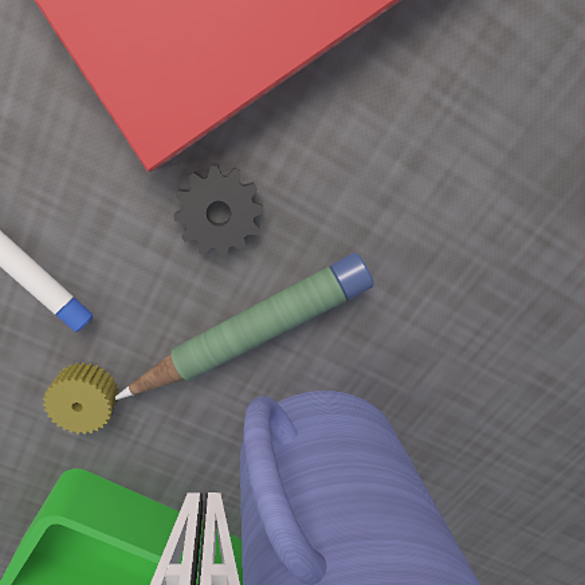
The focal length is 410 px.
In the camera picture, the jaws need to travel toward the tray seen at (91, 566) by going down.
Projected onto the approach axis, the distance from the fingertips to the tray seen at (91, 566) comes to 9.2cm.
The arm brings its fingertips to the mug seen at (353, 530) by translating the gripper 4.8cm right, 3.4cm down and 1.8cm forward.
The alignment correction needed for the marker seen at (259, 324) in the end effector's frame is 1.8cm right and 1.0cm up.
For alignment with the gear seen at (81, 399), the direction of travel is left.
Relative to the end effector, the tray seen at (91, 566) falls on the left.
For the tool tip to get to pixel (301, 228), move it 3.6cm right, 4.8cm up and 10.2cm forward.
